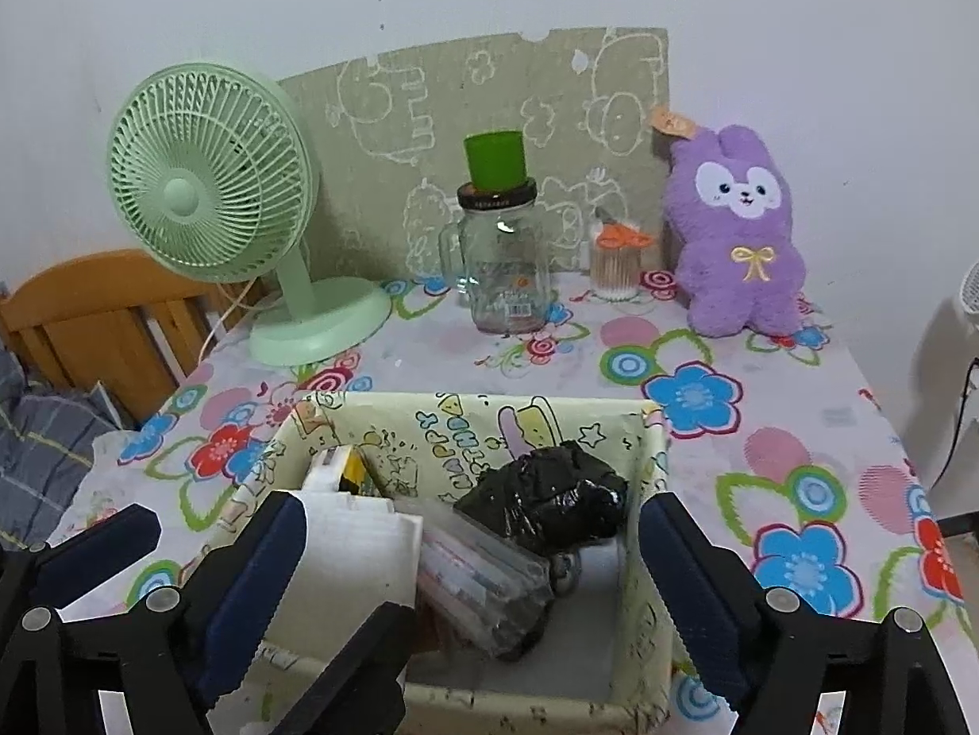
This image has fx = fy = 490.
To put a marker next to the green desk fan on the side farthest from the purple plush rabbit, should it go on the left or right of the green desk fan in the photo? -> Left.
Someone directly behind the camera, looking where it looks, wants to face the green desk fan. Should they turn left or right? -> Left.
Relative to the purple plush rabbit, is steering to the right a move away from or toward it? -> Toward.
